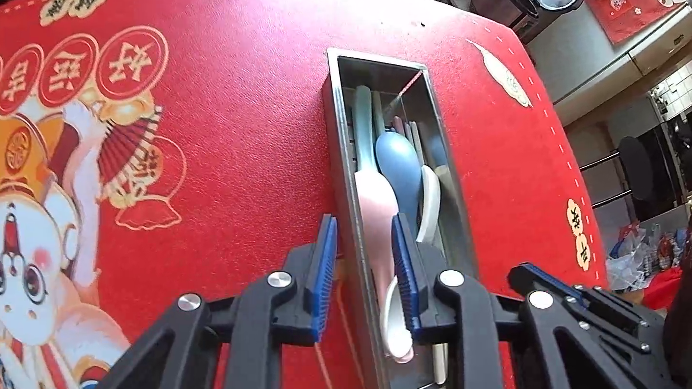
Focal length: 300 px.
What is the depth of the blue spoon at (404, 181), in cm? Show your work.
Physical size ≈ 2.7 cm
Opposite edges: (392, 188), (422, 173)
Apparent size = √((422 − 392)² + (188 − 173)²) = 34 px
Depth = focal length × physical size ÷ apparent size = 300 × 2.7 ÷ 34 = 23.8 cm
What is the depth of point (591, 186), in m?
1.97
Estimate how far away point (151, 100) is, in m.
0.19
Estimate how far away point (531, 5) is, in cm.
103.2
